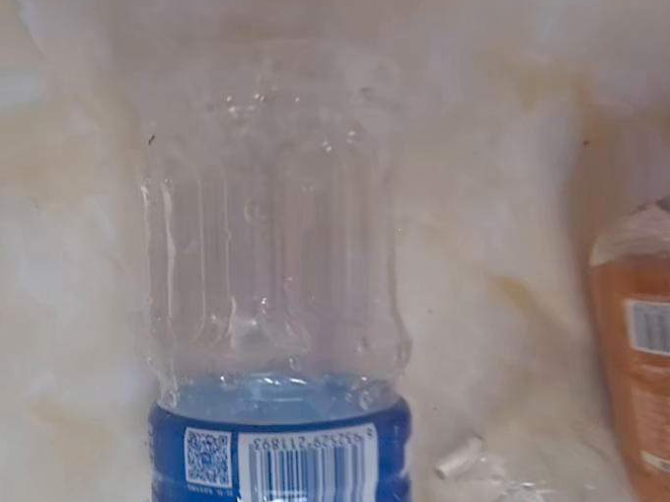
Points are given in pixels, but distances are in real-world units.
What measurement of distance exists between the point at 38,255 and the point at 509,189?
0.144 m

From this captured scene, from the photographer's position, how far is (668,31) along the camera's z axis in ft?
0.816

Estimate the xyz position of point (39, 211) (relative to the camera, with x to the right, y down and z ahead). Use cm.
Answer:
(-8.2, -1.1, 17.4)

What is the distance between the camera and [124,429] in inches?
7.12

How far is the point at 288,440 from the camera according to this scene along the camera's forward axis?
5.44 inches

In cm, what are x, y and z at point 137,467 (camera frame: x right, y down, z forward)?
(-5.8, 5.9, 18.2)

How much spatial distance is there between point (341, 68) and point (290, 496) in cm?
12.0

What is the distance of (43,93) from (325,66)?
0.266 ft

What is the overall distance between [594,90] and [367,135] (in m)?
0.075

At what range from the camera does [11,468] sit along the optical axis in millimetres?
168

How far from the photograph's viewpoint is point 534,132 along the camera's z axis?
0.759 feet

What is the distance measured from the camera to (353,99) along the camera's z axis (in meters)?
0.209

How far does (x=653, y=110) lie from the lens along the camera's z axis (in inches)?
9.72

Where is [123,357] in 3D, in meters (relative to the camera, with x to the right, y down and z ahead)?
(-0.061, 0.028, 0.181)

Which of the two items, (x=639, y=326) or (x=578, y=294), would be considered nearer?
(x=639, y=326)

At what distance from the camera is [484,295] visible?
0.225m

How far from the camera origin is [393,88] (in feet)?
0.701

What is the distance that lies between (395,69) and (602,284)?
0.267 ft
